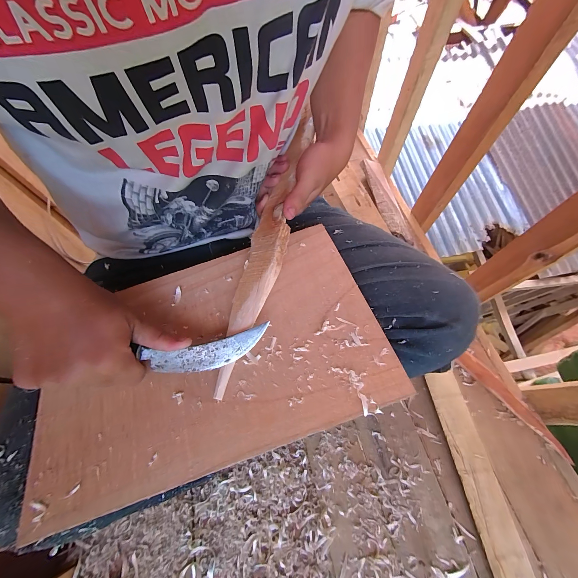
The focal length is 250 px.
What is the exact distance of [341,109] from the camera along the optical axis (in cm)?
29.8

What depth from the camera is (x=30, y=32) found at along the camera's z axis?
13.7 cm

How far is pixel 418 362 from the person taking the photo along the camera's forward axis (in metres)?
0.260

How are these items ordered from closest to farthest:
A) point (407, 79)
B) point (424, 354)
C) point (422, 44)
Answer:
point (424, 354) < point (422, 44) < point (407, 79)

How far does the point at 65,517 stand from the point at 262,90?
370 millimetres

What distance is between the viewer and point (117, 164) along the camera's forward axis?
0.770 ft

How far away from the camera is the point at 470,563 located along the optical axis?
0.336 m

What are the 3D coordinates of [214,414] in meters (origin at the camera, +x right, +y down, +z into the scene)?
(-0.064, 0.109, 0.220)

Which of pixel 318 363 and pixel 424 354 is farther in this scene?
pixel 424 354

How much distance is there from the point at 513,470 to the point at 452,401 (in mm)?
118

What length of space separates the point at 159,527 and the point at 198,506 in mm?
55

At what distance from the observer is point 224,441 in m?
0.208

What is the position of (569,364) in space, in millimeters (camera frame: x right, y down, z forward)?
(778, 208, 703)

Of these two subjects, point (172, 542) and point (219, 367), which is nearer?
point (219, 367)

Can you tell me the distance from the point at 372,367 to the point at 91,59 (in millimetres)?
293

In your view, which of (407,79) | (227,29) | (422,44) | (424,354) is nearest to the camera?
(227,29)

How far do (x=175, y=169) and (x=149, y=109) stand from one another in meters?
0.072

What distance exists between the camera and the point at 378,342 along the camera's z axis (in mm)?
235

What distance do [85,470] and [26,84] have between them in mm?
282

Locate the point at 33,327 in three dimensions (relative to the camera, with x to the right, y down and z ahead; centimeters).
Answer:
(-19.2, 2.9, 19.0)

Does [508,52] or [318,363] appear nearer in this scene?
[318,363]

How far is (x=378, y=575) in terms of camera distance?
1.084ft

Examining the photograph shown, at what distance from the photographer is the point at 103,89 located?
0.167 meters
